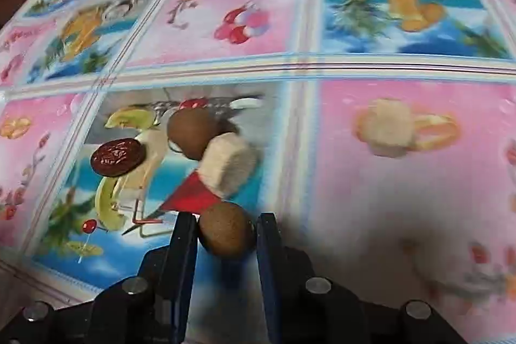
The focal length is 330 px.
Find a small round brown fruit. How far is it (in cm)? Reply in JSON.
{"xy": [225, 225], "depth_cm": 11.2}
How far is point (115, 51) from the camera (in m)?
0.260
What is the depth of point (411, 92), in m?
0.151
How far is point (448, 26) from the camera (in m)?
0.171
